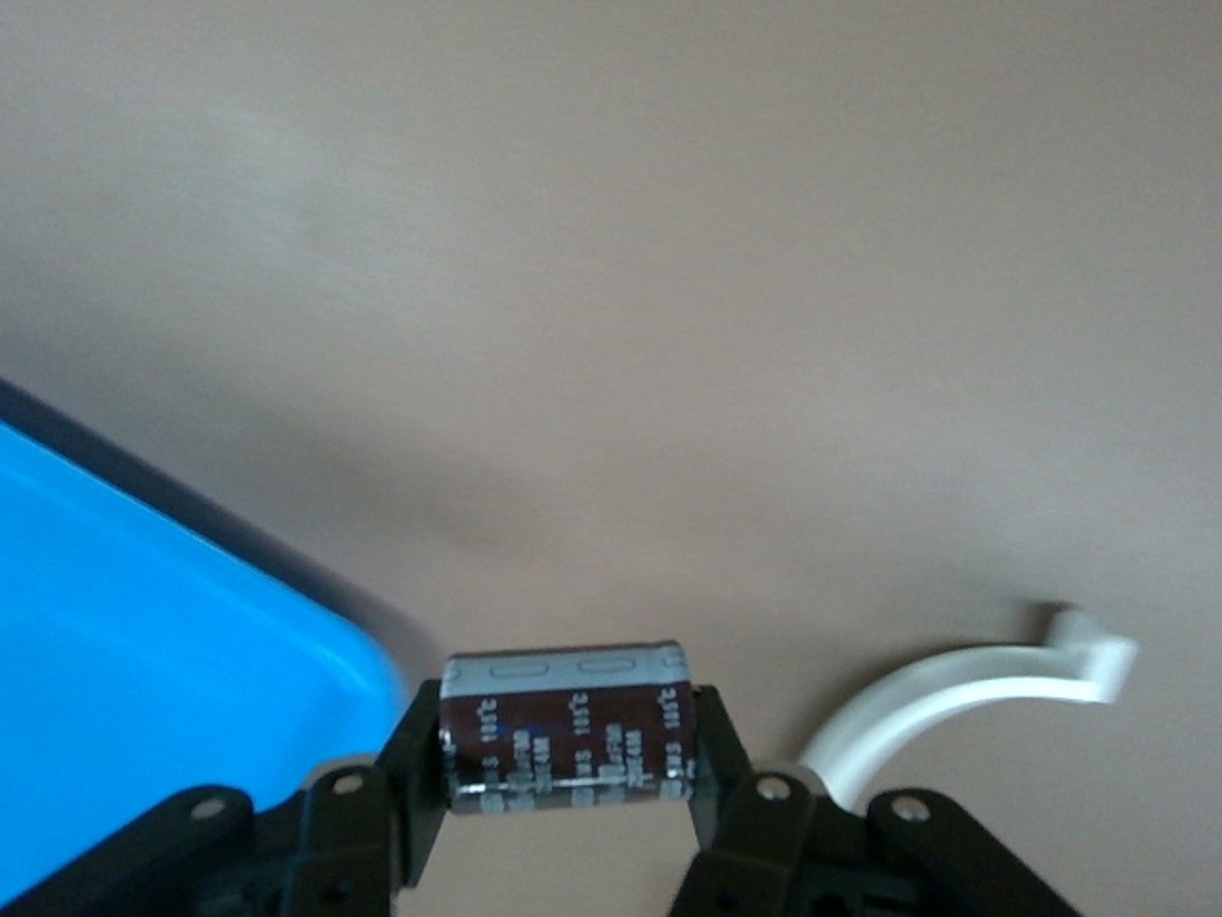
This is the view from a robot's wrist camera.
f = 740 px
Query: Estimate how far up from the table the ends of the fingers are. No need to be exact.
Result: The drop is 0.11 m.
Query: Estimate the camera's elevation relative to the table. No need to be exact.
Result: It's 0.27 m up.
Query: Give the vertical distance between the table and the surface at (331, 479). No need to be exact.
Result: Its height is 0.00 m.
